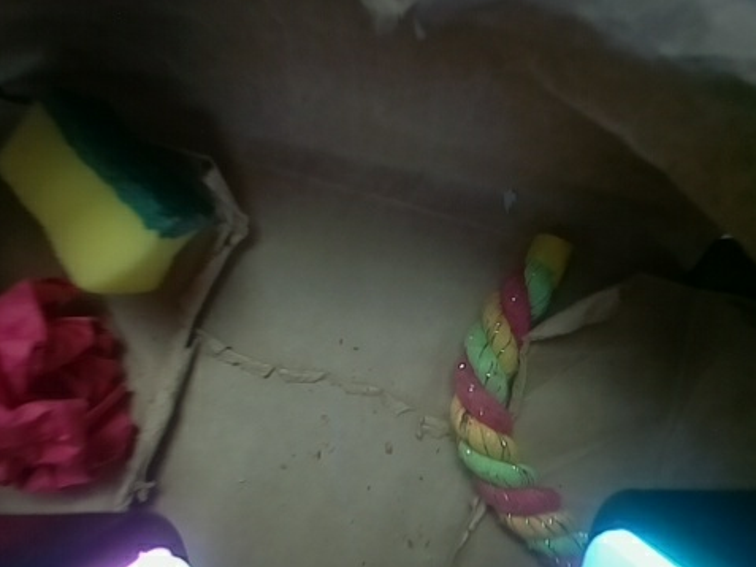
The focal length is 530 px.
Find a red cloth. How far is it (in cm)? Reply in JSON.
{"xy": [30, 415], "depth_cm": 12.7}
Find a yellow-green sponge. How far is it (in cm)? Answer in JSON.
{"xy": [118, 201], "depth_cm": 12.7}
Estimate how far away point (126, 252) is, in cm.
12.8
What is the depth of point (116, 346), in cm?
17.1
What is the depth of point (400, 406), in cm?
17.4
